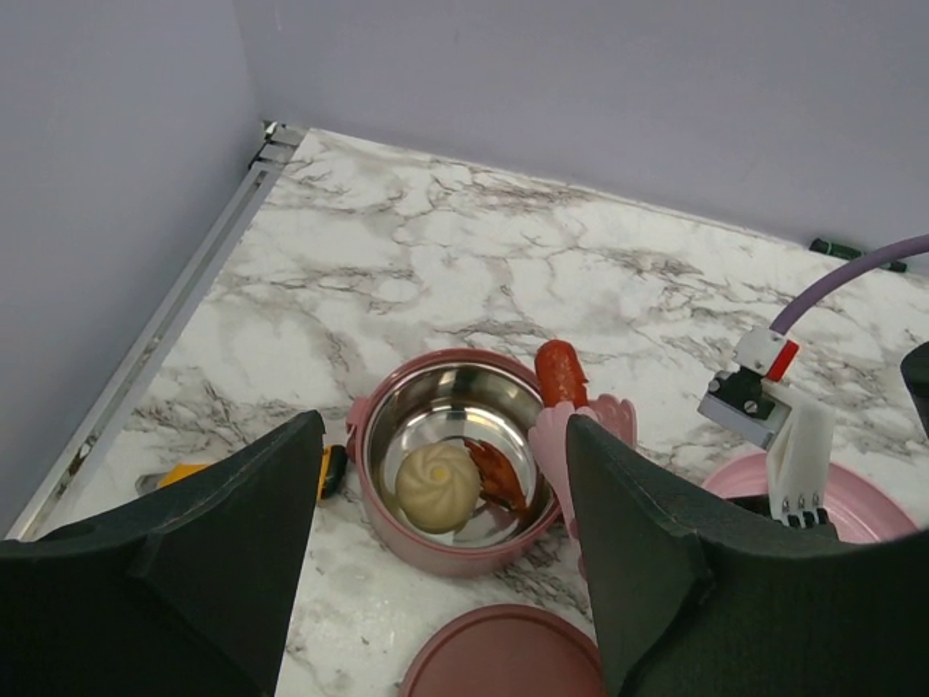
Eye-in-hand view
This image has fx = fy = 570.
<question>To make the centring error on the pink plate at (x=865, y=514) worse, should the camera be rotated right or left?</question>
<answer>left</answer>
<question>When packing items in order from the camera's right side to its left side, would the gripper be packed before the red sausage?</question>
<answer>no</answer>
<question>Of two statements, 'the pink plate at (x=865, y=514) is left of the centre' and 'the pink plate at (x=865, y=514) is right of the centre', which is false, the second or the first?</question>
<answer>the first</answer>
